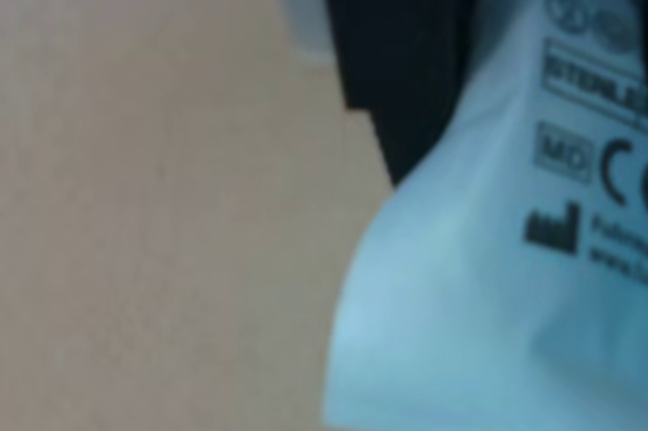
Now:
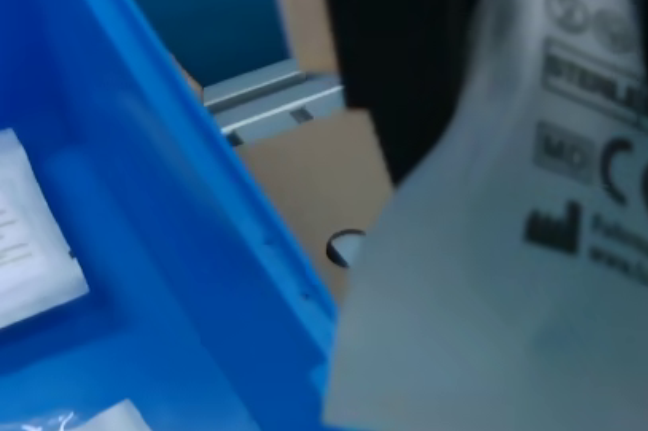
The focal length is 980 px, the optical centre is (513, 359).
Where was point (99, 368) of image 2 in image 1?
out of view
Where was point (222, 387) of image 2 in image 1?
out of view
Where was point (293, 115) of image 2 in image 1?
out of view
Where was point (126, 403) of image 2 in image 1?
out of view
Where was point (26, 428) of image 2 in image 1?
out of view
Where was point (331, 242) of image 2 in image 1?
out of view
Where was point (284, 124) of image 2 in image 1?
out of view
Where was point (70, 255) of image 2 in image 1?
out of view
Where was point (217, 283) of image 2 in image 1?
out of view
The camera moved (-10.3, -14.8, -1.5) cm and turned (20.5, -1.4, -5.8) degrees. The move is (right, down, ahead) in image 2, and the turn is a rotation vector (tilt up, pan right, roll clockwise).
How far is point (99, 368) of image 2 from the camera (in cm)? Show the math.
Match in image 1: out of view, so can't triangulate
Estimated depth: about 37.4 cm
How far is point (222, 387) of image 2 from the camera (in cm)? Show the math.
Match in image 1: out of view, so can't triangulate
Estimated depth: about 38.2 cm
